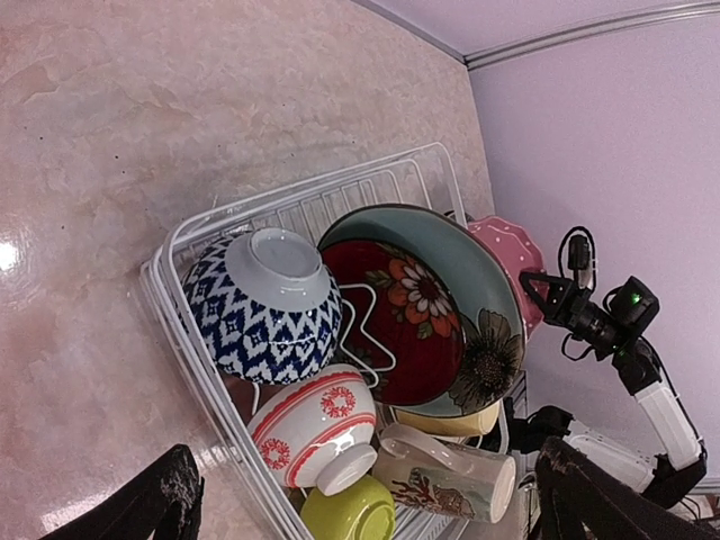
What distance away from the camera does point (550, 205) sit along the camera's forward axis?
774 mm

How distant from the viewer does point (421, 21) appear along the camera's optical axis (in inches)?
24.64

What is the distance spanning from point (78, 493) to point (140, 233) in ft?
0.652

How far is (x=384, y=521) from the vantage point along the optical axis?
0.333 meters

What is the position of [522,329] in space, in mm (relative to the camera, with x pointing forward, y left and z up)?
(254, -110, -40)

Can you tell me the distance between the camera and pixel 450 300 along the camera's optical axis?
0.891 feet

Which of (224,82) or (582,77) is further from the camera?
(582,77)

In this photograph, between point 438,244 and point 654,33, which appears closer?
point 438,244

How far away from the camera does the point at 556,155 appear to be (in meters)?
0.747

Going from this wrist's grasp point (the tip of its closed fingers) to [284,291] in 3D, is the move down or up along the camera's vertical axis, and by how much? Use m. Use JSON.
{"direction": "up", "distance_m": 0.039}

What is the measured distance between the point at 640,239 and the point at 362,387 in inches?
27.41

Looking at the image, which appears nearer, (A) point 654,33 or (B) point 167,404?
(B) point 167,404

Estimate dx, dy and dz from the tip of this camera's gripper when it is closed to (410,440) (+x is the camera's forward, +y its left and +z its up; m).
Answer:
(0.268, -0.046, -0.115)

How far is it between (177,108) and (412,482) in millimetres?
414

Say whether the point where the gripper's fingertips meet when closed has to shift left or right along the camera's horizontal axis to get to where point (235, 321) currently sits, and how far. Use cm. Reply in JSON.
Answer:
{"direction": "left", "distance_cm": 7.0}

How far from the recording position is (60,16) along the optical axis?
20.0cm

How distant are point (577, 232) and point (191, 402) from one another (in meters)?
0.581

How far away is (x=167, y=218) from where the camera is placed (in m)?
0.280

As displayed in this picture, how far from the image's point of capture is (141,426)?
0.812 ft

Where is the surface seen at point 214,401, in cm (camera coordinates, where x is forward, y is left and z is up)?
(20.9, 8.4, -7.4)

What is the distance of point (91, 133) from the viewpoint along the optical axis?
231 mm

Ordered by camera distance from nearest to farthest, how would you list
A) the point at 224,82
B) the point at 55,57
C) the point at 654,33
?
the point at 55,57, the point at 224,82, the point at 654,33

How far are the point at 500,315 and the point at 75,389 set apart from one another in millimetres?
296

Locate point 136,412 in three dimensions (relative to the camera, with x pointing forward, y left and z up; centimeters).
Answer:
(24.7, 16.4, -10.4)

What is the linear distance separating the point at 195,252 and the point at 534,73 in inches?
31.26

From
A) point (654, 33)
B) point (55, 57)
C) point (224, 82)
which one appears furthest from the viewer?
point (654, 33)

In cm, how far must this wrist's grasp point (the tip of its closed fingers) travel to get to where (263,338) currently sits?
13.1
